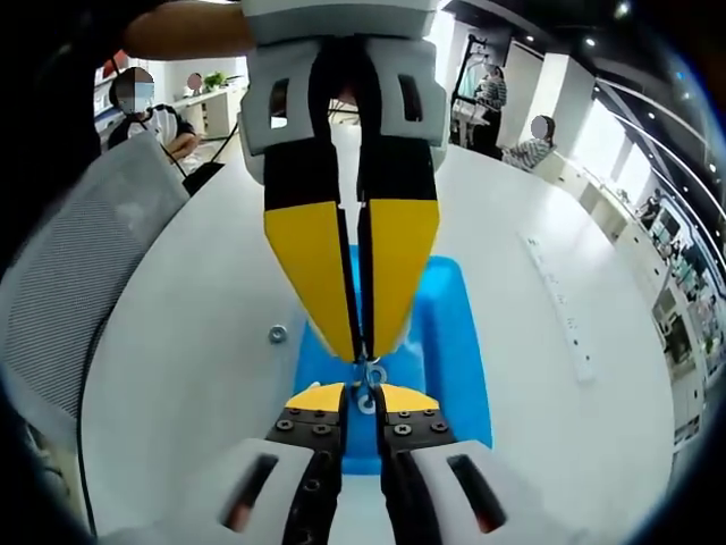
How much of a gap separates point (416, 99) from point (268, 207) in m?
0.064

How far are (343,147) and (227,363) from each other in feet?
1.648

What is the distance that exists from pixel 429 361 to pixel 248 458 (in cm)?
17.3

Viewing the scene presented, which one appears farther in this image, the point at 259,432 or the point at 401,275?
the point at 259,432

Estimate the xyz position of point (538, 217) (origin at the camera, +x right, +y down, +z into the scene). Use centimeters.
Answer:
(39.9, -13.8, 43.3)

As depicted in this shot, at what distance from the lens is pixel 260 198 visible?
1.057 ft

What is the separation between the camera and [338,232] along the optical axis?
63 millimetres

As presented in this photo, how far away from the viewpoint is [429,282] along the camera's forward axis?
0.722 feet

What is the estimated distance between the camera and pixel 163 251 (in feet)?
0.759

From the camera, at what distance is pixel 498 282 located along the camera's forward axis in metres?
0.275

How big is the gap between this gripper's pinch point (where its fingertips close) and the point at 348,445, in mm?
63

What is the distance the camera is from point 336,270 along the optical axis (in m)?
0.063

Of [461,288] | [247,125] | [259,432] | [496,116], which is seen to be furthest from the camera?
[496,116]

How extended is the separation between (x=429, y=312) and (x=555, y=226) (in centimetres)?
46.8

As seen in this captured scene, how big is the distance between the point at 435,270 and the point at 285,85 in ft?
0.609

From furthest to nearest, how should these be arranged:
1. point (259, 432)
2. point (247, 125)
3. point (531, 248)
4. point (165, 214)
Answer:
point (531, 248), point (165, 214), point (259, 432), point (247, 125)

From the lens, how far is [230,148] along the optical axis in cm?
216.7

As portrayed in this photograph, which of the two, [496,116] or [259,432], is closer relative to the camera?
[259,432]

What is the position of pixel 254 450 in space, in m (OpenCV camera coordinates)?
(-0.030, 0.047, 0.048)

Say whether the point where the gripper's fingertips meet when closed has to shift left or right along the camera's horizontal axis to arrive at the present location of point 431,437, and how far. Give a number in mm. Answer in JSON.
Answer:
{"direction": "right", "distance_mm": 18}

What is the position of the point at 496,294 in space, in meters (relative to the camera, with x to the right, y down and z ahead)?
(0.160, 0.021, 0.260)

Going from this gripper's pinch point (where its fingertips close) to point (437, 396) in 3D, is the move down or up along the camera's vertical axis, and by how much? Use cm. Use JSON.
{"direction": "down", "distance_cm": 3.5}

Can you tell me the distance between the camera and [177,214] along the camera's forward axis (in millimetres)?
281

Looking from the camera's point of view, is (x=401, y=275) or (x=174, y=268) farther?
(x=174, y=268)

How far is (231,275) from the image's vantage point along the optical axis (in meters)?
0.226

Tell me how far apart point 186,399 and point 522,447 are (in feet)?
0.973

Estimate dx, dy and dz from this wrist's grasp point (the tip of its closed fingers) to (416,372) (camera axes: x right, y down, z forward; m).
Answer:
(0.040, 0.018, 0.061)
